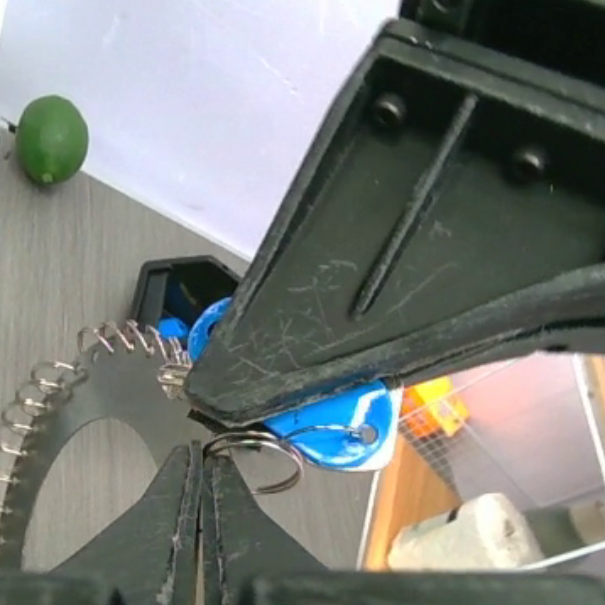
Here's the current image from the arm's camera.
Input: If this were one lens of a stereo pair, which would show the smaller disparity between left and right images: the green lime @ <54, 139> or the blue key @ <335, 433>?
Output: the green lime
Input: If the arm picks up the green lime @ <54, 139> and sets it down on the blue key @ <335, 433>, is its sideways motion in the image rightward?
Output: yes
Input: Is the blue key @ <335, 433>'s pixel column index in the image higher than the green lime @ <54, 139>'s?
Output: yes
